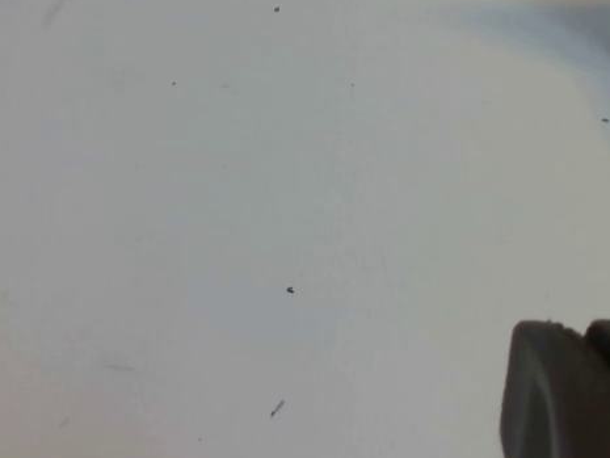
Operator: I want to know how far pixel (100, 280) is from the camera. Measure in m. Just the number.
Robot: 0.285
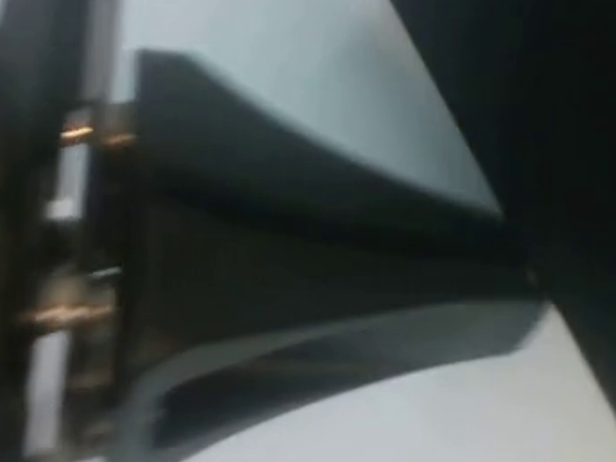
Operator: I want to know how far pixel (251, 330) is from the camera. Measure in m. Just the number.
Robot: 0.156
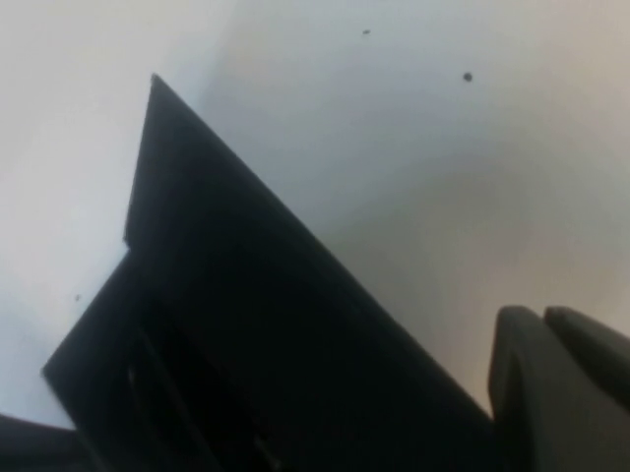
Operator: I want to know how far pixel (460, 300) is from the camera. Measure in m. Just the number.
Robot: 0.211
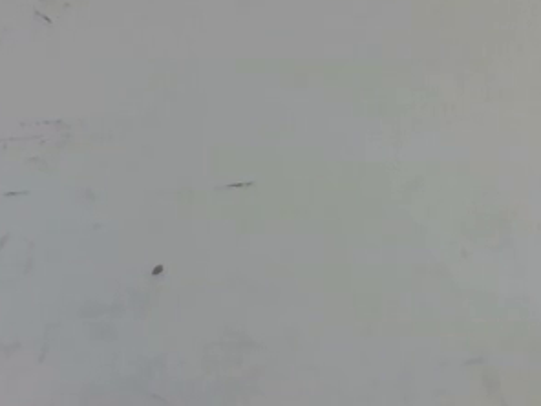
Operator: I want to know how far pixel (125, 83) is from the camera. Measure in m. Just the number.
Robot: 0.478
